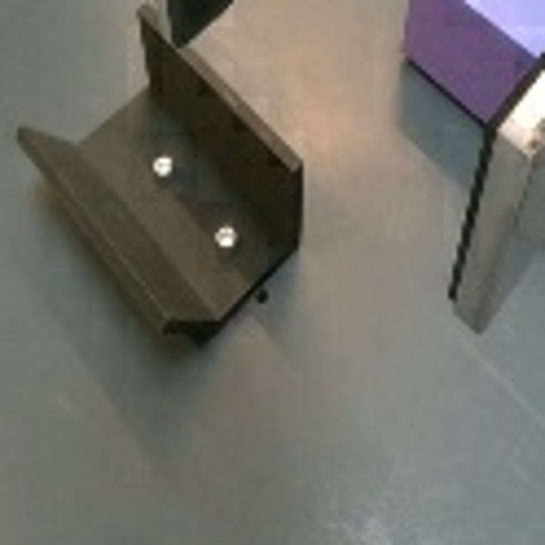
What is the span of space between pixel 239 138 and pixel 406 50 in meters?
0.128

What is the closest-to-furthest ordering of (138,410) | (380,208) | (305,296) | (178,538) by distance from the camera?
(178,538), (138,410), (305,296), (380,208)

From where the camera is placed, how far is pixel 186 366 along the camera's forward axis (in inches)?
13.03

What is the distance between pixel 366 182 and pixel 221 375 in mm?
117

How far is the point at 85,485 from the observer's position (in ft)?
1.007

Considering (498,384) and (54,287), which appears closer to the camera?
(498,384)

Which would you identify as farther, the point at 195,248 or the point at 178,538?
the point at 195,248

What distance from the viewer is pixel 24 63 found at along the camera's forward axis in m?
0.421

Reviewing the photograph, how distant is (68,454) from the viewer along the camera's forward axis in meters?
0.313

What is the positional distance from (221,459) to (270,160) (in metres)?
0.107

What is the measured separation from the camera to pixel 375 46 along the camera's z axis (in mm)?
423

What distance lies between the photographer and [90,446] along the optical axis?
0.315 m

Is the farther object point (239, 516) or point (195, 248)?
point (195, 248)

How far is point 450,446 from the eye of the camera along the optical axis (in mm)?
311

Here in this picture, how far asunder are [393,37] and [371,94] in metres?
0.041

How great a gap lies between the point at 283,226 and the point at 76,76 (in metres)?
0.158

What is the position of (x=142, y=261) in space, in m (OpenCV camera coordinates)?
(-0.061, -0.004, 0.325)

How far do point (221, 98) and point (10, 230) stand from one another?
0.126 m

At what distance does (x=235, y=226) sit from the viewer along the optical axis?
0.358 m

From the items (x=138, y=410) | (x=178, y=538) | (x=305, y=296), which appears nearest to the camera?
(x=178, y=538)

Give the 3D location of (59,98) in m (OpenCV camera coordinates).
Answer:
(-0.126, -0.077, 0.409)

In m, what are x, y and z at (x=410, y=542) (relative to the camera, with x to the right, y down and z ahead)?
(0.060, 0.087, 0.293)

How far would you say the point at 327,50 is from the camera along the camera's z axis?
42.2cm
